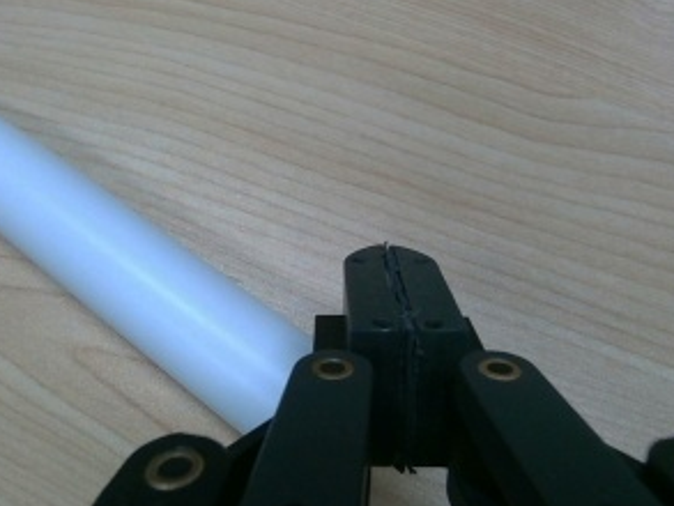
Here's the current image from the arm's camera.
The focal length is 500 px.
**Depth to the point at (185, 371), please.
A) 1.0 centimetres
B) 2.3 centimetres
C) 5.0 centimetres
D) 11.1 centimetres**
D

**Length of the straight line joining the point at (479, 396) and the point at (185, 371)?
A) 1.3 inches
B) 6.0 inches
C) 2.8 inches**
C

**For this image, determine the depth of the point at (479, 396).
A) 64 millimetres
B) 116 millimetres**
A

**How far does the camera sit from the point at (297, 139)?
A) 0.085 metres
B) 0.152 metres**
B

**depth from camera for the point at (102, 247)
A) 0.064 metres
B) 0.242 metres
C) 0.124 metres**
C

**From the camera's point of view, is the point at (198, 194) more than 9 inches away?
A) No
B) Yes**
A

